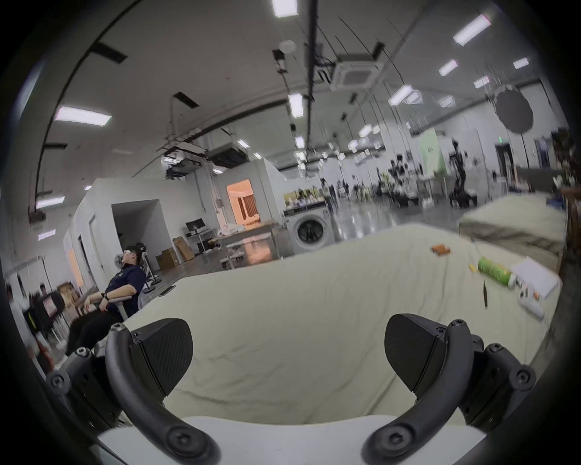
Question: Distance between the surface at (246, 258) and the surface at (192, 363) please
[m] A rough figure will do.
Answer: The distance is about 3.3 m.

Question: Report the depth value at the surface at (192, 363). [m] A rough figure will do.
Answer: 0.4 m or so.

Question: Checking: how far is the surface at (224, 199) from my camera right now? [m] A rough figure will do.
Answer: About 7.2 m.

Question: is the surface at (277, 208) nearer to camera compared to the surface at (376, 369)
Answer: no

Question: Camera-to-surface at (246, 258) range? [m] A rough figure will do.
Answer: Estimated at 3.6 m.

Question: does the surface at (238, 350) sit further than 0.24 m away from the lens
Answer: yes

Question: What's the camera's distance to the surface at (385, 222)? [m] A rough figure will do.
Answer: About 3.4 m.

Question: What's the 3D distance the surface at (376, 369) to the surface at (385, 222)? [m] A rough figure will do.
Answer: Best guess: 3.7 m.

